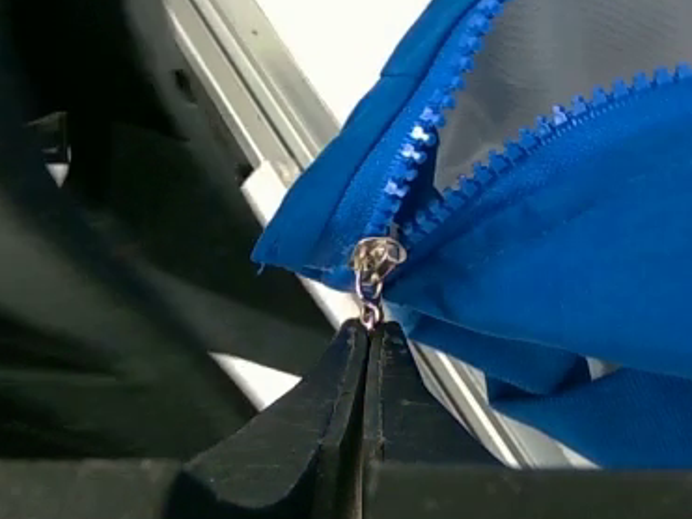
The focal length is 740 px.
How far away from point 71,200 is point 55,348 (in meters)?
0.029

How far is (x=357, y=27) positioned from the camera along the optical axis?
351mm

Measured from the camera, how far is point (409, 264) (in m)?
0.142

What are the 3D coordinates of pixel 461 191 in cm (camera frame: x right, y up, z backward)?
(2.2, 1.3, -13.4)

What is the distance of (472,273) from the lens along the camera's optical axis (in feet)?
0.460

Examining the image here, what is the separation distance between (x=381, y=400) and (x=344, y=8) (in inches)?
11.57

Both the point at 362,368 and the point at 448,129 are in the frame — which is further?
the point at 448,129

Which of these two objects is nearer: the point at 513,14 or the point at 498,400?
the point at 513,14

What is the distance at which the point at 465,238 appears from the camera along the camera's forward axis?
13.9 cm

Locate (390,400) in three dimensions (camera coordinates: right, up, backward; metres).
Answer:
(0.006, -0.019, -0.099)

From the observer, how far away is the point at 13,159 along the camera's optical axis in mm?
128

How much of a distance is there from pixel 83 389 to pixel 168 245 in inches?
1.72

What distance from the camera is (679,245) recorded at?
13.0 cm

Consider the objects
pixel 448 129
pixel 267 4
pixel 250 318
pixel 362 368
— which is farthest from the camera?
pixel 267 4

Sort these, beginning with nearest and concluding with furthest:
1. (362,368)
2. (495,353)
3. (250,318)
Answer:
(362,368) < (250,318) < (495,353)

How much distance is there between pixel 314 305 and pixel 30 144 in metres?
0.075

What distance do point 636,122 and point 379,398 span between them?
2.87 inches

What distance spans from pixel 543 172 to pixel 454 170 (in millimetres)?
17

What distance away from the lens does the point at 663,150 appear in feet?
0.432

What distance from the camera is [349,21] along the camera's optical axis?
0.355 m

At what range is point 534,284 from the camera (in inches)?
5.33

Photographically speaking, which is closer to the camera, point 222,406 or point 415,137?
point 415,137

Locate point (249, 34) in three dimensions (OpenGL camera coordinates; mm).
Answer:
(-54, 127, -416)
